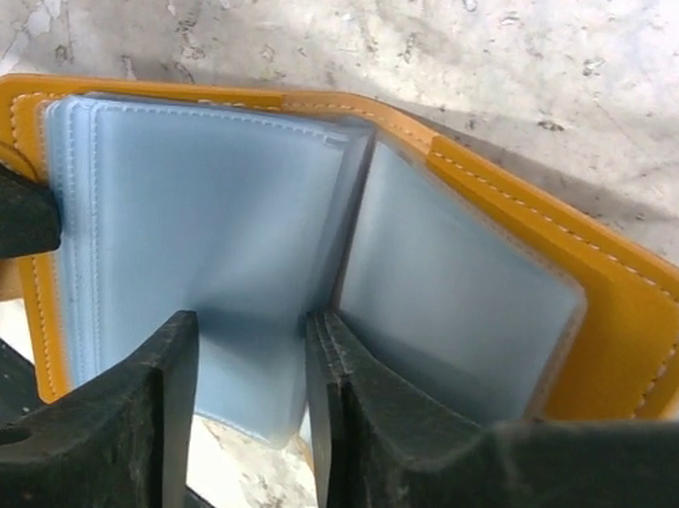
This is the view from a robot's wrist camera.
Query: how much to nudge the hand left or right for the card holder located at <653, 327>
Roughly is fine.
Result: Right: 0.06 metres
